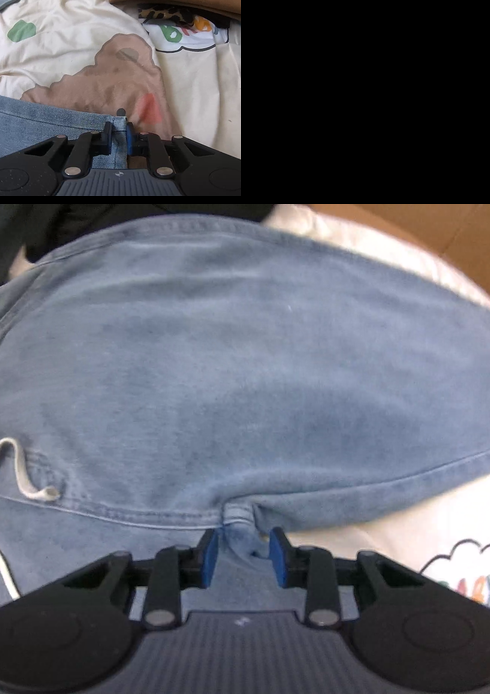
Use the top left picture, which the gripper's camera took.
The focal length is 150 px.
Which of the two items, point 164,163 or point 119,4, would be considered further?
point 119,4

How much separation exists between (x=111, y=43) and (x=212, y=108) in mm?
161

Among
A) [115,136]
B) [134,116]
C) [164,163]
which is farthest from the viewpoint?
[134,116]

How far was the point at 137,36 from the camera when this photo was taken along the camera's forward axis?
19.9cm

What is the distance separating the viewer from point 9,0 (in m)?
0.261

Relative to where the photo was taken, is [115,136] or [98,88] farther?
[98,88]

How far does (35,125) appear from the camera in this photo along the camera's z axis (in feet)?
0.503

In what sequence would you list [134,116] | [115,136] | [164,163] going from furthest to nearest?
[134,116], [115,136], [164,163]

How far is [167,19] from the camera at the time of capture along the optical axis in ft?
0.722

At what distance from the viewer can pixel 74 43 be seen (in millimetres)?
210

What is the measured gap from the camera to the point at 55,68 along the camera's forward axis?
0.203 m

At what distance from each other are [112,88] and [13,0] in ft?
1.143

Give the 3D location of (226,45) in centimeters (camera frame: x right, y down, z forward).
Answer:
(18.0, -8.6, 20.9)

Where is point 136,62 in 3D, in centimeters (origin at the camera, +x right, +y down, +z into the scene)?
(2.2, -4.6, 19.9)

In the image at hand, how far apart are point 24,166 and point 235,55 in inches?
11.37

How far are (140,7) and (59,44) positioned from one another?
140mm

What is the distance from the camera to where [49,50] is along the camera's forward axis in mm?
208

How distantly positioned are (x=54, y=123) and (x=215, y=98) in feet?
0.632

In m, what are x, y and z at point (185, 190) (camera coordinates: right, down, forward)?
(0.024, 0.034, 0.046)

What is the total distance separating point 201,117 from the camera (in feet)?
0.565

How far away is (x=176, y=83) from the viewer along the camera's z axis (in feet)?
0.627

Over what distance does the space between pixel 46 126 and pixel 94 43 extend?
0.424 ft

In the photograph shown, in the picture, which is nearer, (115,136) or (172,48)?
(115,136)
